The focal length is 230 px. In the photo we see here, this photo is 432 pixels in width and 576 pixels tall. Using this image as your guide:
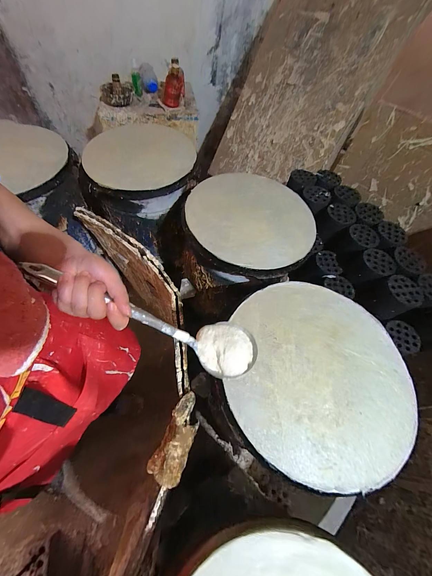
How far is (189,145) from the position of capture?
835mm

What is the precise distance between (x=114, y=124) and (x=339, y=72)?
1.007m

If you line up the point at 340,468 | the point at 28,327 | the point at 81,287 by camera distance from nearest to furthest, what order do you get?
1. the point at 28,327
2. the point at 81,287
3. the point at 340,468

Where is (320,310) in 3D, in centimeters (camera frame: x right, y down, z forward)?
(23.5, 4.8, 56.7)

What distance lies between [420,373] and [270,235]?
809 millimetres

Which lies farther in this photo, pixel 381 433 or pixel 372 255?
pixel 372 255

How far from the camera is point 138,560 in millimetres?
409

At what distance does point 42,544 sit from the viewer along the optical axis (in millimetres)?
888

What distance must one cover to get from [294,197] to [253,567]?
2.675 ft

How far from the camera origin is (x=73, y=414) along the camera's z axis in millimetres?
434

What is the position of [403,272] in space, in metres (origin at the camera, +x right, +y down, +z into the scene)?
(0.566, -0.053, 0.765)

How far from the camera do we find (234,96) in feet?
4.887

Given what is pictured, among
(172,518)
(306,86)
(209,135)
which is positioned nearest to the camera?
(172,518)

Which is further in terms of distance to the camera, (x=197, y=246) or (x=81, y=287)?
(x=197, y=246)

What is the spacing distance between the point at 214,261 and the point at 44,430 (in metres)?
0.475

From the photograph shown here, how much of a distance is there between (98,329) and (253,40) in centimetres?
185.6

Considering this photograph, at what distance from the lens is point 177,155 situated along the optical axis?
842 millimetres

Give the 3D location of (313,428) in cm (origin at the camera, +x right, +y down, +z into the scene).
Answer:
(16.9, 24.6, 44.7)

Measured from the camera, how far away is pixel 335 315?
22.36 inches

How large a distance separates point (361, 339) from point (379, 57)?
1157 mm

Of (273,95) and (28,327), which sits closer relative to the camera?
(28,327)

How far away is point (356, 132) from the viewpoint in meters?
1.097

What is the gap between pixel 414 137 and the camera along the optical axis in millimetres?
983
